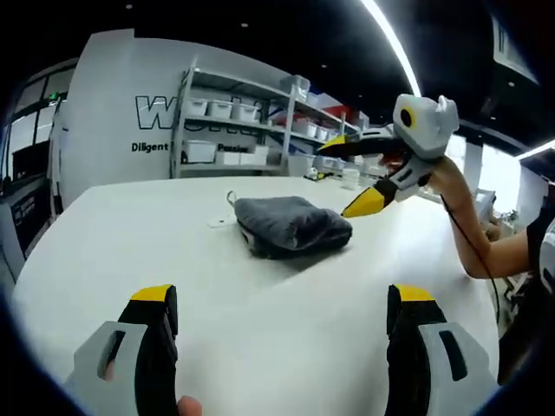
Which one is closer up, the spot at pixel <400, 145> or the spot at pixel <183, 317>?
Answer: the spot at pixel <183, 317>
Which one is less deep in the scene, the spot at pixel <315, 354> or the spot at pixel <305, 286>?
Answer: the spot at pixel <315, 354>
Are the camera and the spot at pixel <253, 110> separated by more than 4800mm? Write 1 for yes and 0 for no.
Answer: 0
Compared with the spot at pixel <362, 339>, is the spot at pixel <318, 178> farther from the camera? Write 1 for yes and 0 for no.
Answer: 1
